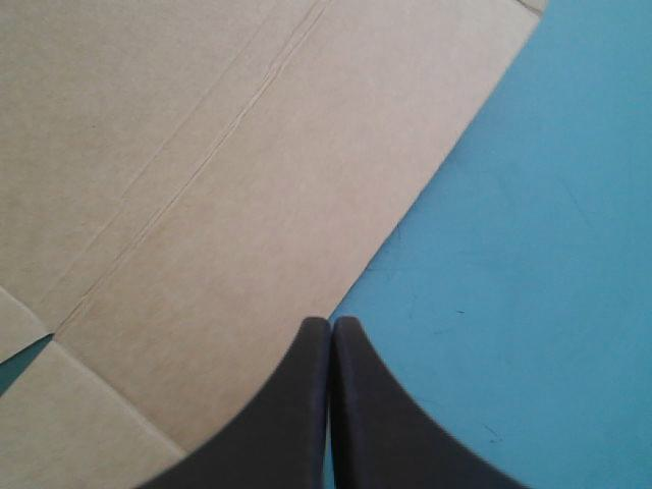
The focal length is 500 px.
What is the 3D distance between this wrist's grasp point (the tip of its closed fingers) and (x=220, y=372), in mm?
142

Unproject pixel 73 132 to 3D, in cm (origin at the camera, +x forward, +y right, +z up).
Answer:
(27.7, -13.7, 4.8)

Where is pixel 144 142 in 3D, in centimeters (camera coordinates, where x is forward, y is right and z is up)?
(28.0, -10.0, 4.4)

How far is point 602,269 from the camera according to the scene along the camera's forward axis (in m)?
0.294

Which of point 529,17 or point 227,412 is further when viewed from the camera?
point 529,17

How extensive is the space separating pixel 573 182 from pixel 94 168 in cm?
27.9

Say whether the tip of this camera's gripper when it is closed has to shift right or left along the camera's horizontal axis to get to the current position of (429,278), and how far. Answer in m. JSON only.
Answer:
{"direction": "right", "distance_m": 0.056}

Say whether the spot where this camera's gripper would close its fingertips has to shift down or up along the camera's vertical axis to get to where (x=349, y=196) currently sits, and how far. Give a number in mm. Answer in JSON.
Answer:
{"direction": "up", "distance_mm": 46}

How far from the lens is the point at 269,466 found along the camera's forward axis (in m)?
0.063

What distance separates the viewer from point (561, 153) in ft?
1.042

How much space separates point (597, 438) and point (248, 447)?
258mm

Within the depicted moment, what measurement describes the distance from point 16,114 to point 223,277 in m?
0.145

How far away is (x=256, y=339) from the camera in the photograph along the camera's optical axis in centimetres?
25.4

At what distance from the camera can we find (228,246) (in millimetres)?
267

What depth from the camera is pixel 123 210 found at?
0.267m

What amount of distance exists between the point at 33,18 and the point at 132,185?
122mm

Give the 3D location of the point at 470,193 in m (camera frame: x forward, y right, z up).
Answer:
(0.299, 0.086, 0.017)

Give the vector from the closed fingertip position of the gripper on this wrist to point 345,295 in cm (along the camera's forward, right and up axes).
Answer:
(14.5, 1.0, -0.8)

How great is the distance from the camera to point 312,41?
1.021ft

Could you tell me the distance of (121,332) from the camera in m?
0.249

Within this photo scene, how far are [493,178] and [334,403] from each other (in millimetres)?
236

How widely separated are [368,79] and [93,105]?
15.9 centimetres

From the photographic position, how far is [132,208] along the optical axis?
268 millimetres
